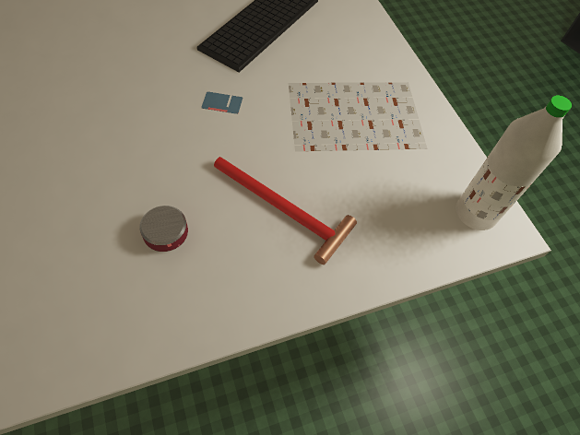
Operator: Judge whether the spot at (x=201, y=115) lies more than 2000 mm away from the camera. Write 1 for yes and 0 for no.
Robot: 0
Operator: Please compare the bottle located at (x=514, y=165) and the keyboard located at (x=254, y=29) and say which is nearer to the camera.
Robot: the bottle
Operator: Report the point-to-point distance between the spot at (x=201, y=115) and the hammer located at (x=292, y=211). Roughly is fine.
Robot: 332 mm
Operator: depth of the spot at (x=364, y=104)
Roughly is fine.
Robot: 1098 mm
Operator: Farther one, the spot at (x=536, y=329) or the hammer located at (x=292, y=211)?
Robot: the spot at (x=536, y=329)
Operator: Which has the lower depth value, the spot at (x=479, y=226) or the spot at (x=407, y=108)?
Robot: the spot at (x=479, y=226)
